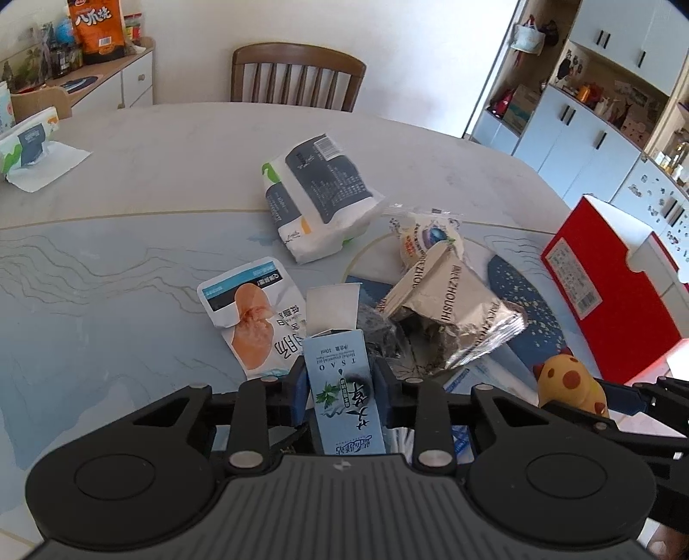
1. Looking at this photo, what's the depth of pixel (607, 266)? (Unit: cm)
26.4 centimeters
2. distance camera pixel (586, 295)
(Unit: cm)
29.4 centimeters
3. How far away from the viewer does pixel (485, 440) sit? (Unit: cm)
7.1 centimeters
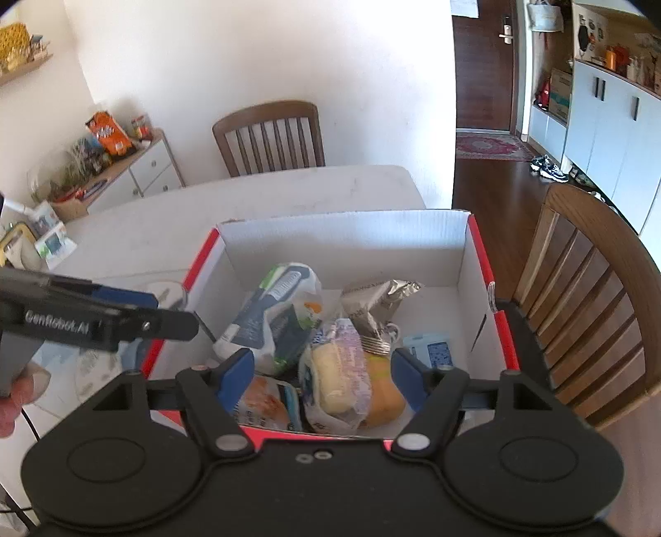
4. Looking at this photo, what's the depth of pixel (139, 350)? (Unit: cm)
36.2 centimeters
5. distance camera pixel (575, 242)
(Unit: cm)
44.8 centimeters
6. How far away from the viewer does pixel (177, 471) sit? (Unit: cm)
4.4 centimeters
